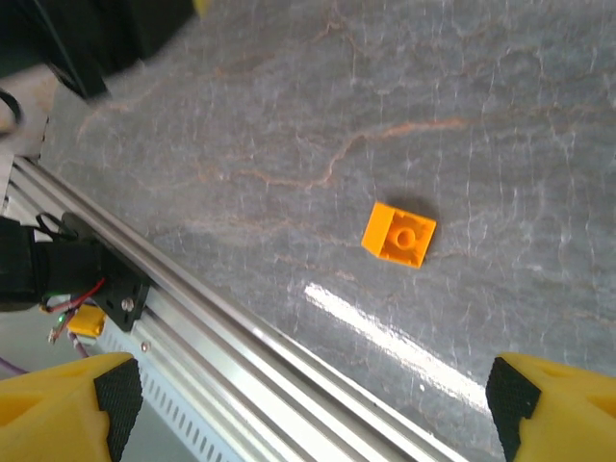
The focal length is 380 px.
If the gripper's shell got scuffed by the rail near [221, 317], which side, left or right in the camera's view, would the scuff most likely be on?
[a] left
[b] right
-> [a]
Which side of the orange brick near [399, 233], left or right in the camera view, faces away from the rail near [221, 317]?
[a] left
[b] right
-> [b]
Sorting objects by depth in ascending order, with depth measured from the camera, which comes first, the rail near [221, 317] or the orange brick near [399, 233]?
[a] the rail
[b] the orange brick
-> [b]
If an editor dragged the two together until they overlapped, respecting occlusion by depth, which of the orange brick near [399, 233] or the rail near [221, 317] would stay fully visible?
[a] the orange brick
[b] the rail
-> [a]
